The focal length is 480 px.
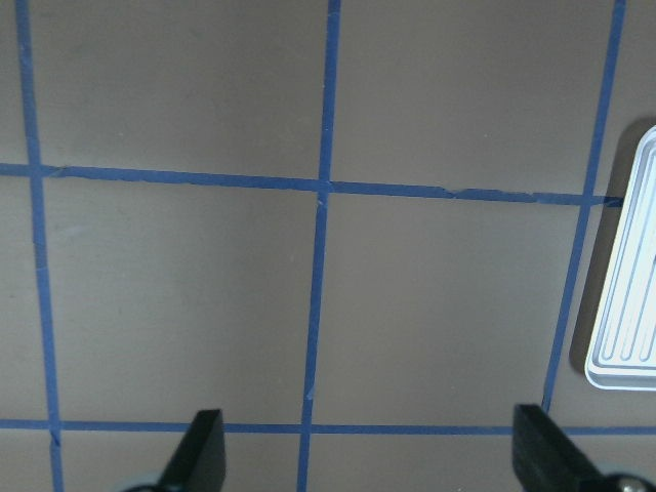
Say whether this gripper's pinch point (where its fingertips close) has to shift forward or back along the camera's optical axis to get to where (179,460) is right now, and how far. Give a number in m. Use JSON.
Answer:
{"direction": "back", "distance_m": 0.045}

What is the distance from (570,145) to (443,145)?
4.49 inches

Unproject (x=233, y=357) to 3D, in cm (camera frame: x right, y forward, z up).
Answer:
(-9.1, 44.6, -10.4)

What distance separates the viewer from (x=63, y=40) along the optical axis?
368mm

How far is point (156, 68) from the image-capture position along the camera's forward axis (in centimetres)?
37.8

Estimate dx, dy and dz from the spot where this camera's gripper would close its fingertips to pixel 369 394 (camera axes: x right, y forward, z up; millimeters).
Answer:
(27, 306, -87)

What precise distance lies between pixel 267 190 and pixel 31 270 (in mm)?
216

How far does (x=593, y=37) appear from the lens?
1.300 ft

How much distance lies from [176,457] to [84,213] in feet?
1.121

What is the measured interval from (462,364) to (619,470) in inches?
9.04

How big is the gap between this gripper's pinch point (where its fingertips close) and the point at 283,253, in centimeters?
27.4

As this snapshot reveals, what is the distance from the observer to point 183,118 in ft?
1.276

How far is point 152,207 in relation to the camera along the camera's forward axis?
1.329 feet

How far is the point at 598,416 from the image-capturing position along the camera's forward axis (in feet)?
1.616

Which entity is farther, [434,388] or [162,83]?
[434,388]

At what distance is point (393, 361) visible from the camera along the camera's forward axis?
0.459 meters

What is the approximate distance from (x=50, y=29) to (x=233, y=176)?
0.176 m

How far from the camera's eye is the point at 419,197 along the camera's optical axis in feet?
1.377

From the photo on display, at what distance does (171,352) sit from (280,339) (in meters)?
0.100

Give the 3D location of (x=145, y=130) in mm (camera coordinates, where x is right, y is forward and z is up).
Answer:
(-151, 389, 94)

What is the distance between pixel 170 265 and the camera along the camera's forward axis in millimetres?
419

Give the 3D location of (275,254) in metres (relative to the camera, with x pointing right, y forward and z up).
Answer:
(-0.049, 0.423, -0.008)

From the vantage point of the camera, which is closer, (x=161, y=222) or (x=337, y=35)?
(x=337, y=35)

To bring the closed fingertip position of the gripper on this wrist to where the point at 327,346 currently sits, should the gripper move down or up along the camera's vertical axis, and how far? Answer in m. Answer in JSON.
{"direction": "down", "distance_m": 0.038}

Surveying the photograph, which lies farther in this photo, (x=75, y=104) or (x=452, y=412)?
(x=452, y=412)
